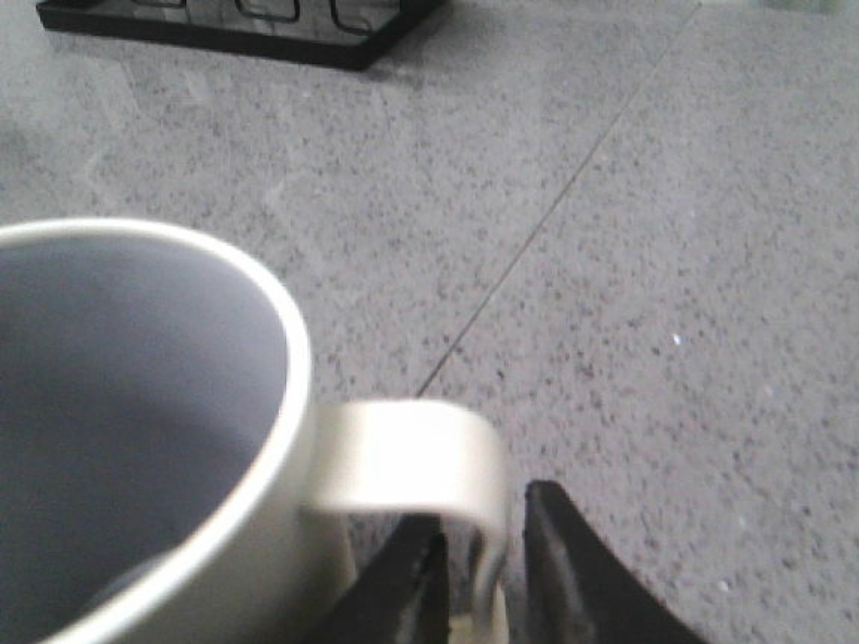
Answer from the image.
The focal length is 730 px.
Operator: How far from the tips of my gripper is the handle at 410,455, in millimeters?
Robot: 28 mm.
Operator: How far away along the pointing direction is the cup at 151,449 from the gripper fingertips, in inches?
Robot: 1.2 in.
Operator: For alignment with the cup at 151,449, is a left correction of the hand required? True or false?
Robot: True.
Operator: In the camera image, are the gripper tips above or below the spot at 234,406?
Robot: Below.
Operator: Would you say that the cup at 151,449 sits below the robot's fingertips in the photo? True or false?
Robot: False.
